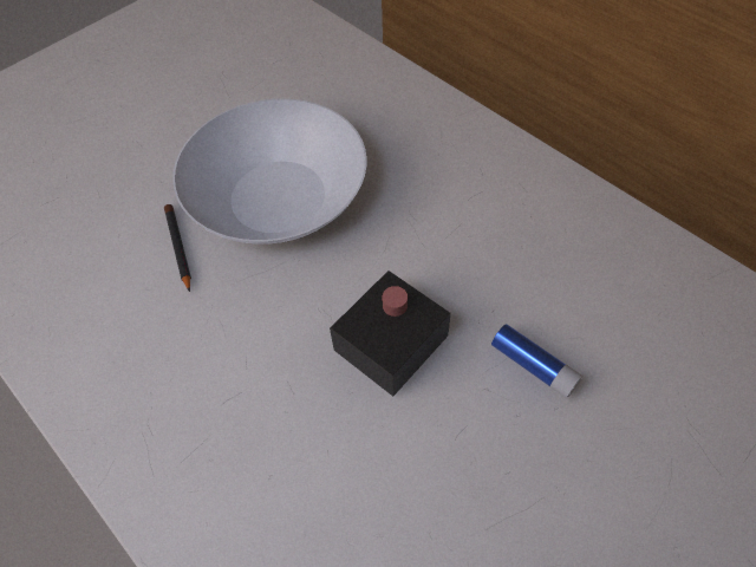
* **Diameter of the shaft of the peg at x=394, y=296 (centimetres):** 1.9
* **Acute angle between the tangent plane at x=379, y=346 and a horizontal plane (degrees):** 0
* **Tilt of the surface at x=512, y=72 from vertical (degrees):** 0
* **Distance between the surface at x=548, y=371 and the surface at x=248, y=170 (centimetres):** 34.2
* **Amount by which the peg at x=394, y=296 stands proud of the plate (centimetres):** 1.3
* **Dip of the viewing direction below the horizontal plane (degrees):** 57
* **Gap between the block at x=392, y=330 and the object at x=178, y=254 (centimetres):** 13.8
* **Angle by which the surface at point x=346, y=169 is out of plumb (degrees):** 46
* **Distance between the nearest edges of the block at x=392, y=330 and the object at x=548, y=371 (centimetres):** 3.5
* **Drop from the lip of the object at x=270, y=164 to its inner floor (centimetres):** 4.3
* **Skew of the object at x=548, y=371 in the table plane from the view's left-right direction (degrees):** 42
